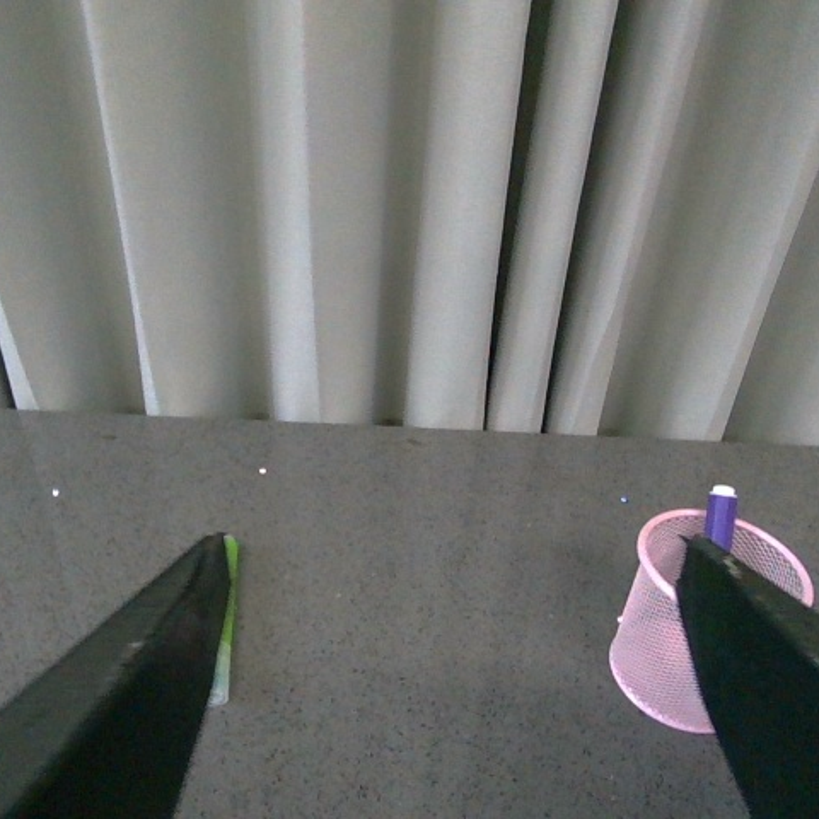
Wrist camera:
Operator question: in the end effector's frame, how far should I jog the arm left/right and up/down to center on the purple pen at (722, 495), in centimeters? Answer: The gripper should go 18.4 centimeters to the right and 16.3 centimeters down.
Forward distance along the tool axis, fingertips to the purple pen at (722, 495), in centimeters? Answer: Roughly 23.8 centimeters ahead of the tips.
